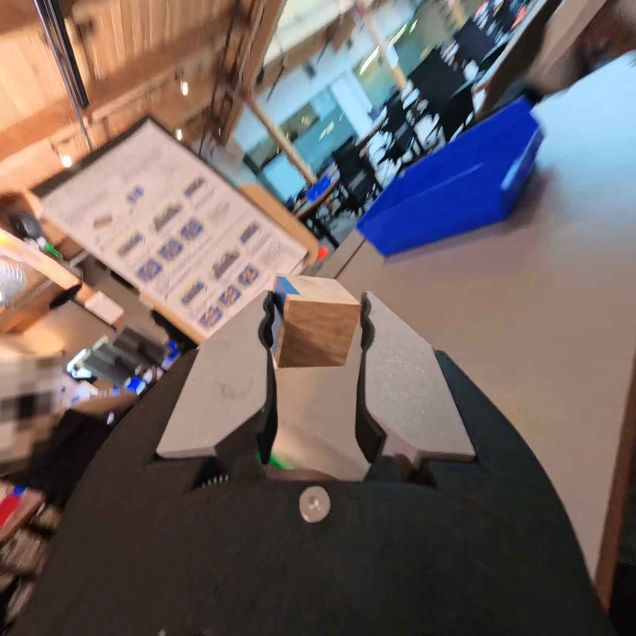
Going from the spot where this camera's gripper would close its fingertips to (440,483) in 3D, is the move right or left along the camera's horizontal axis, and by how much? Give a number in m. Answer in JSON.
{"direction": "right", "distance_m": 0.026}

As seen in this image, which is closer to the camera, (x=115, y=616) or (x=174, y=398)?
(x=115, y=616)

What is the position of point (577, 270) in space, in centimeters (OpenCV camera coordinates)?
(27.2, -5.0, 28.0)

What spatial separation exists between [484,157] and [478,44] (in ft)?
9.10

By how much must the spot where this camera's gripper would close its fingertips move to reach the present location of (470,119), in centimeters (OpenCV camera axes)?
(110.4, -142.3, 177.9)

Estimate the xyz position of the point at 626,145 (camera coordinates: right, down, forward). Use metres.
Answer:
(0.413, -0.232, 0.358)

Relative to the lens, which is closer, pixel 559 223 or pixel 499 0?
pixel 559 223

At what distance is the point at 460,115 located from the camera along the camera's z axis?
1982mm

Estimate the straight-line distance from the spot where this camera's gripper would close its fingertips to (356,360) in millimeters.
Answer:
300

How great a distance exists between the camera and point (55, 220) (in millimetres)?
494

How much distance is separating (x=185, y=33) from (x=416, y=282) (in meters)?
5.58

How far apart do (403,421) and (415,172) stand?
2.351ft

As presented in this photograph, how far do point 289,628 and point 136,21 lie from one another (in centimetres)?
506.9

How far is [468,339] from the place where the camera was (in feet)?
1.03

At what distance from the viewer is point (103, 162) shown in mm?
539

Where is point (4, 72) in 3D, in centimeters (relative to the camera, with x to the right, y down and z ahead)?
(-291.5, -227.8, 247.8)

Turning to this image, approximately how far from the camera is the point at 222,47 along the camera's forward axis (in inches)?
177.52

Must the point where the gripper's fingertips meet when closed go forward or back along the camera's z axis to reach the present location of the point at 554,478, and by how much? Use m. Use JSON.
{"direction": "forward", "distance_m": 0.032}

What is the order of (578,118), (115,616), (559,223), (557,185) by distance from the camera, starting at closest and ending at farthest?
(115,616) < (559,223) < (557,185) < (578,118)

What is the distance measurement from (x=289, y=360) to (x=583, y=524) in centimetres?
20.6

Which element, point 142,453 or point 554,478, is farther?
point 554,478

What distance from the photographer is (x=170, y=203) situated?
0.55 meters

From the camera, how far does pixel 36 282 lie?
4545 mm

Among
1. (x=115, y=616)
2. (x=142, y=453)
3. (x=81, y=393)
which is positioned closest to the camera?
(x=115, y=616)

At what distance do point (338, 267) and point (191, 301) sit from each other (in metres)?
0.45

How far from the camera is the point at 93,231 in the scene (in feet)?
1.66

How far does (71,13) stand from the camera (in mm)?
2219
